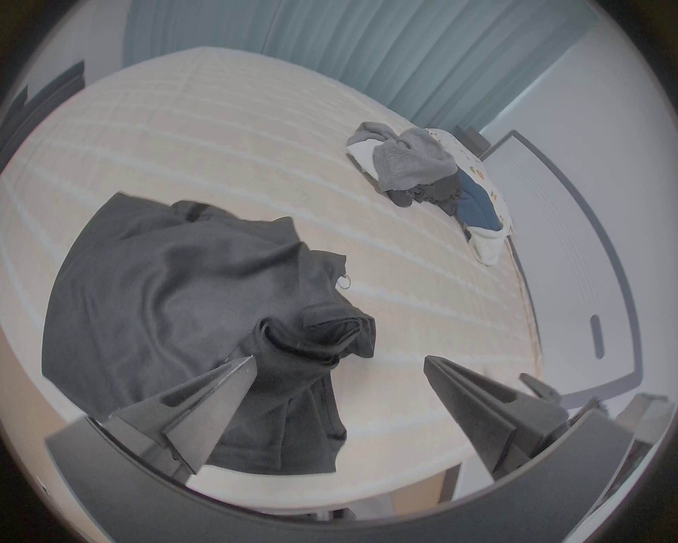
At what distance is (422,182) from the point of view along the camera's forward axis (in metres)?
0.32

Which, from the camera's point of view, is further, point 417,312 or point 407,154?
point 407,154

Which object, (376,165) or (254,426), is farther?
(376,165)

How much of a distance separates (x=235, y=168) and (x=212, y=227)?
0.12 metres

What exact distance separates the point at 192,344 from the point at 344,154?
1.241 feet

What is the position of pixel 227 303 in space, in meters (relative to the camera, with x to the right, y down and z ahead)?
(-0.087, 0.025, 0.130)

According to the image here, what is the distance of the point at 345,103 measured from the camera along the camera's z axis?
1.698ft

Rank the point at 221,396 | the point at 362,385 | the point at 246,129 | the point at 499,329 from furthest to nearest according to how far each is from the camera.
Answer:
the point at 499,329 → the point at 246,129 → the point at 362,385 → the point at 221,396

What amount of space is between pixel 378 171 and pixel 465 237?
1.053ft

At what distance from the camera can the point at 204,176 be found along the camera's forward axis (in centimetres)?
18.0

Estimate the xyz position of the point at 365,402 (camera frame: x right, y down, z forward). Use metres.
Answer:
(0.028, 0.133, 0.162)

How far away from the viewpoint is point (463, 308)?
300 millimetres

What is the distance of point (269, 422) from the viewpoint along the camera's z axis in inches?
4.47

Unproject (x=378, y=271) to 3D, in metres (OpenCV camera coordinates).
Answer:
(0.053, 0.000, 0.239)

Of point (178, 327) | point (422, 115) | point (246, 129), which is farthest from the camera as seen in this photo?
point (422, 115)

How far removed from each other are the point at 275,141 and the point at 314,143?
0.251ft

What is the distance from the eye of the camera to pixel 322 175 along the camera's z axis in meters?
0.27

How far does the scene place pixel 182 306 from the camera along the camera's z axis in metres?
0.11

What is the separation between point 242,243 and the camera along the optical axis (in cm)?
14.4

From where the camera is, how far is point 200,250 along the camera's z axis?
0.12m

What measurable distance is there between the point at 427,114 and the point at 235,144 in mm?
1557

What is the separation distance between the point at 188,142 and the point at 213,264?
226 millimetres

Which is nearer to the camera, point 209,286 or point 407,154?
point 209,286
